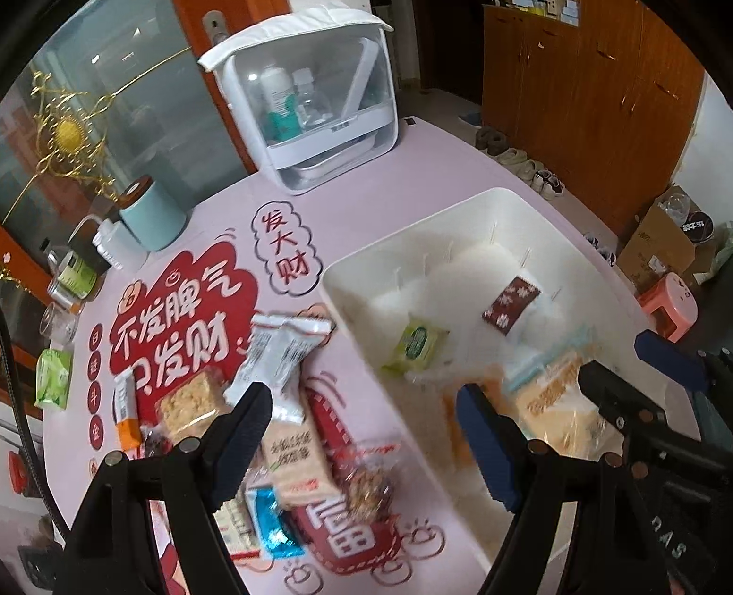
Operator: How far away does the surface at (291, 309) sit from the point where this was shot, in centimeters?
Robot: 35.6 centimeters
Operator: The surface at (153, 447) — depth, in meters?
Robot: 0.256 meters
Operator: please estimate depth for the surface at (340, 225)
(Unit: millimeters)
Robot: 422 millimeters
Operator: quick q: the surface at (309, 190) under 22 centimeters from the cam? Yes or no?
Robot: No
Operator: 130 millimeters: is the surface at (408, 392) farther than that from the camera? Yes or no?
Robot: Yes
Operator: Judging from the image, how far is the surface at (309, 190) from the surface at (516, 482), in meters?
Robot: 0.505 meters
